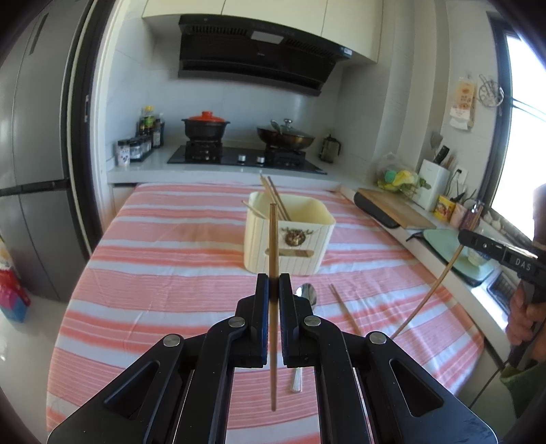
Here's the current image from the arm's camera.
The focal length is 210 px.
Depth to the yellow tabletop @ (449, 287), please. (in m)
not found
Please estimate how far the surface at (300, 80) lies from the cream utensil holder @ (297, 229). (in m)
1.130 metres
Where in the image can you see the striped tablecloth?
(164, 273)
